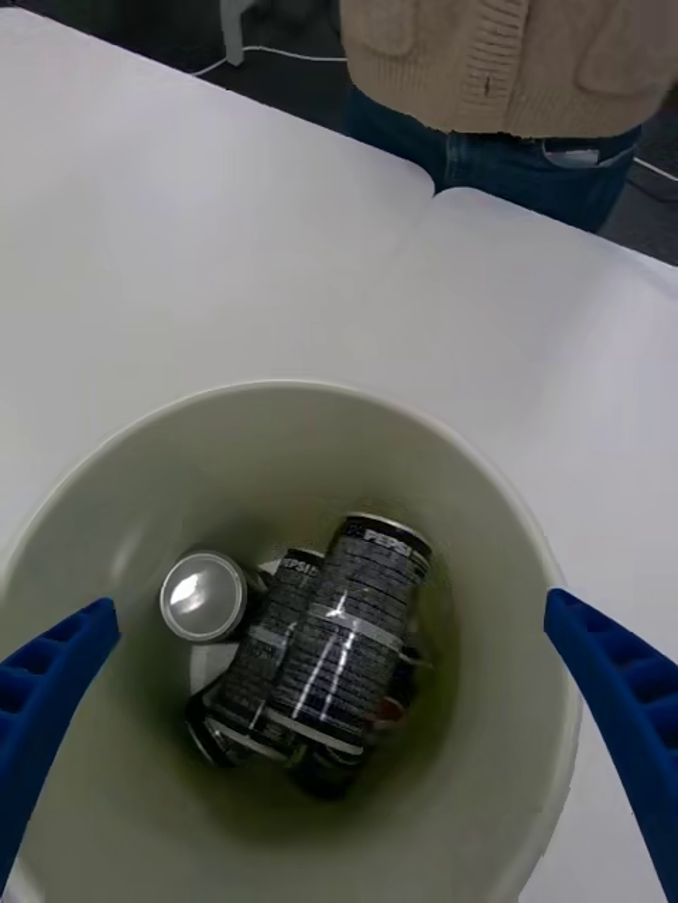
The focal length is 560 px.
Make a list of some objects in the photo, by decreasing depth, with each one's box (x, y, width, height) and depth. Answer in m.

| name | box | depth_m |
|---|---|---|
| black soda can | [205, 549, 117, 211] | 0.297 |
| black soda can | [267, 514, 164, 241] | 0.256 |
| white bucket | [0, 384, 579, 519] | 0.214 |

